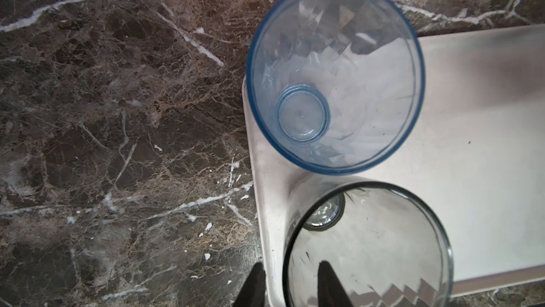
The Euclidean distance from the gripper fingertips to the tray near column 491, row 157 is 290 millimeters.
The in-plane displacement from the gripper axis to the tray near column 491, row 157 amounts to 240 millimeters to the right and 33 millimeters down.
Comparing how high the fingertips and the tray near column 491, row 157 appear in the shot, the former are lower.
